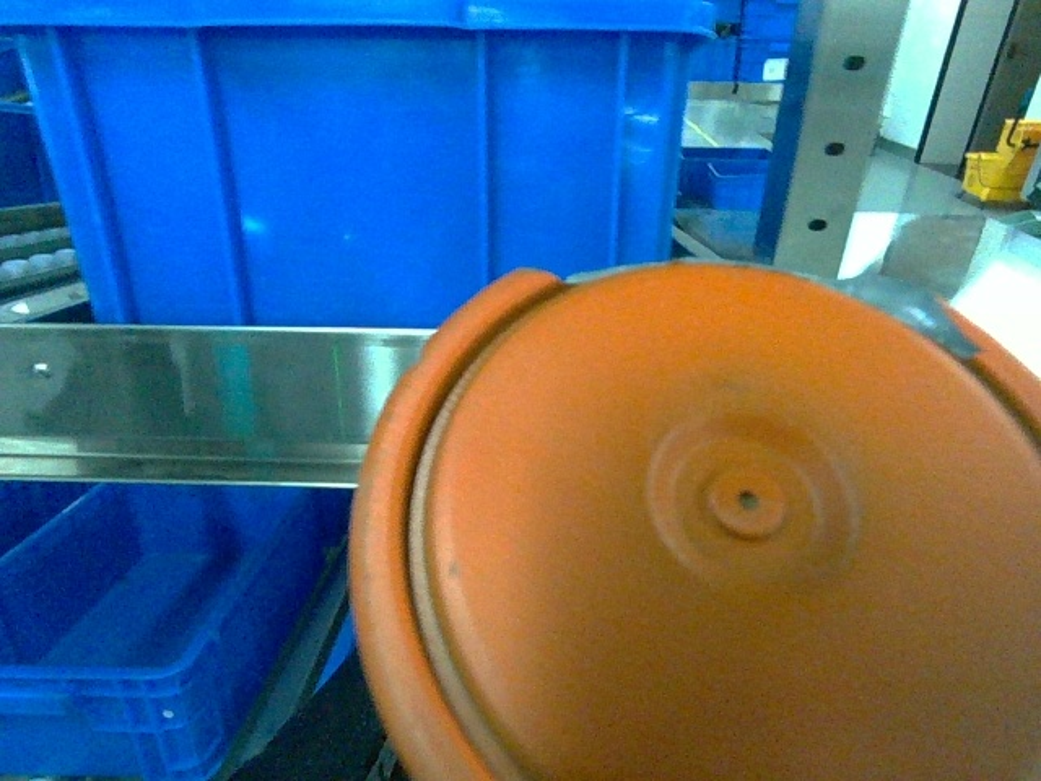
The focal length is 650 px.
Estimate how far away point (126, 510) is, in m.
1.023
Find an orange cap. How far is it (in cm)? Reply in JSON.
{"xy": [695, 521], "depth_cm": 7.7}
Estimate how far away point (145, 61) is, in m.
0.304
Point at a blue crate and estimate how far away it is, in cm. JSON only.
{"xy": [309, 161], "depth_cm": 31.8}
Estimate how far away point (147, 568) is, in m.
1.031
